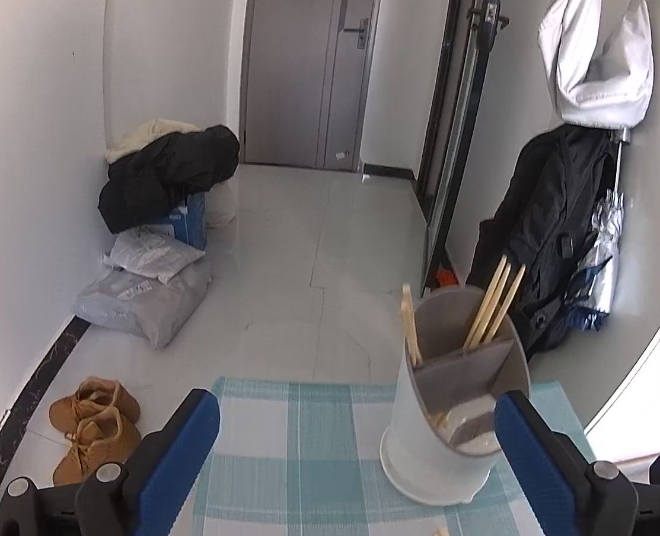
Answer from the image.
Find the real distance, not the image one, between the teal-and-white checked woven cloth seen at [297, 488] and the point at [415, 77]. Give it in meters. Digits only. 2.40
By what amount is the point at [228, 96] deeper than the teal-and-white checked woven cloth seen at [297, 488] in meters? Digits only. 1.92
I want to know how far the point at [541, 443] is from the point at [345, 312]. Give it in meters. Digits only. 1.12
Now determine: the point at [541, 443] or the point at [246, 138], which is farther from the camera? point at [246, 138]
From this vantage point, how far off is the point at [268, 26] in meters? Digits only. 2.00
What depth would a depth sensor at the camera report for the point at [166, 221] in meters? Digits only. 1.19
